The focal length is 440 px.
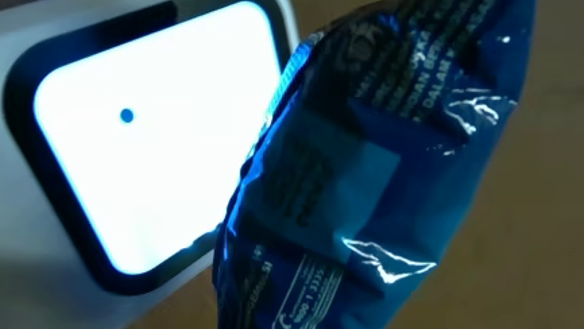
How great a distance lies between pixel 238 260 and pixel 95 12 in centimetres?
7.3

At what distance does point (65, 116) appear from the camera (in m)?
0.100

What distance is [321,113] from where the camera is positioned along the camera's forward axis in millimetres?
61

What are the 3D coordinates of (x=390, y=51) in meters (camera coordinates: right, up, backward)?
(0.013, 0.015, -0.059)

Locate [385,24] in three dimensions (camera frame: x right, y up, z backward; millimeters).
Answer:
(12, 19, -60)

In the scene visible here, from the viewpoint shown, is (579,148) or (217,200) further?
(579,148)

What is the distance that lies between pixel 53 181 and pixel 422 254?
0.275 ft

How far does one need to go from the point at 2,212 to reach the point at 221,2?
0.077m

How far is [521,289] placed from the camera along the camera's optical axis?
246mm

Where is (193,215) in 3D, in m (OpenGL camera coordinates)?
(-0.029, -0.015, -0.128)

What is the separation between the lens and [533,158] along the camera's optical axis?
198mm

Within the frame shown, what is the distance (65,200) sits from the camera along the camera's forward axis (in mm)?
102

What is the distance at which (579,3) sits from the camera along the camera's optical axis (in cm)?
15.8

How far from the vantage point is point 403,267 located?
0.062 metres

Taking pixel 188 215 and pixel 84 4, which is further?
pixel 188 215

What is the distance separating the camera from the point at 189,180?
0.411 feet

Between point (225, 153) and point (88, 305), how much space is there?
0.187 feet

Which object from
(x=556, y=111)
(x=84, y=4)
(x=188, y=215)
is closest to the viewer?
(x=84, y=4)

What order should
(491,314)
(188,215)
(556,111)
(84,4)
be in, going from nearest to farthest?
1. (84,4)
2. (188,215)
3. (556,111)
4. (491,314)

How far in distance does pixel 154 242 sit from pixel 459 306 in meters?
0.224

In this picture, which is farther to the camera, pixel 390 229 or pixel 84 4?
pixel 84 4

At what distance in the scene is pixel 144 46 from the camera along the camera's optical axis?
0.364 ft
